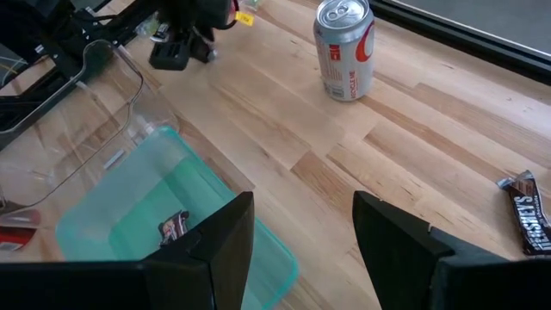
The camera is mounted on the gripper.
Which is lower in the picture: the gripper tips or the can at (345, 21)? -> the gripper tips
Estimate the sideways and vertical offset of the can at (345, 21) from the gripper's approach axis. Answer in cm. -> right: 5.4 centimetres; up: 8.4 centimetres
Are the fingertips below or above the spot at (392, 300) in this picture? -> above
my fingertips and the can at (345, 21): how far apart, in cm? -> 23.9 centimetres
